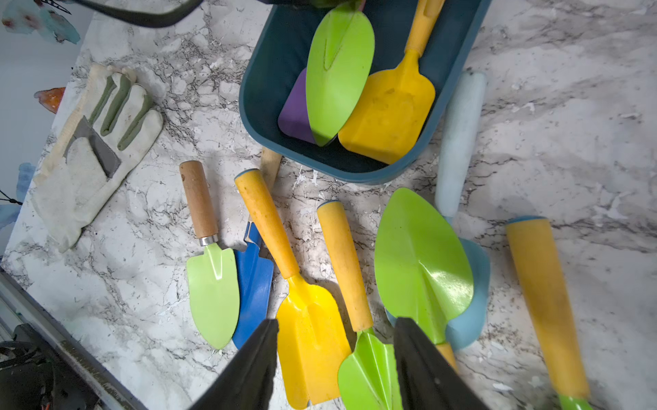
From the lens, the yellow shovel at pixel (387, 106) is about 21.4 centimetres away.
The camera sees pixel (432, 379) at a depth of 6.4 centimetres.
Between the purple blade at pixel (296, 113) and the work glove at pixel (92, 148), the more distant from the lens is the work glove.
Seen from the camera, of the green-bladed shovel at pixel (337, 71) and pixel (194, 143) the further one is pixel (194, 143).
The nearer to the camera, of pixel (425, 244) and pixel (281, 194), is pixel (425, 244).
